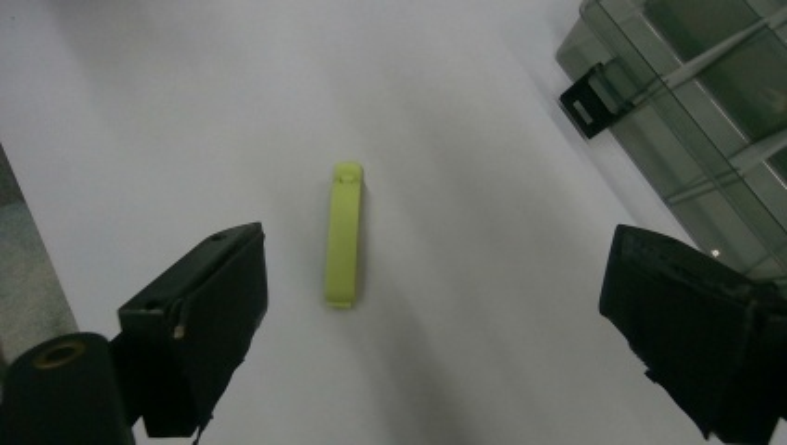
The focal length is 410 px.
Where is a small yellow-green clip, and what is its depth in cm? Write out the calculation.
Pixel: (344, 232)
Opposite edges: (339, 308), (347, 162)
Span in pixels = √((347 − 339)² + (308 − 162)²) = 146 px
Physical span ≈ 6.8 cm
Distance from the camera = focal length × physical span ÷ span in pixels = 410 × 6.8 ÷ 146 = 19.1 cm
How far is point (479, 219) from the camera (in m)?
0.192
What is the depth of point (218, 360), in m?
0.071
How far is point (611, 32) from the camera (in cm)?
17.6
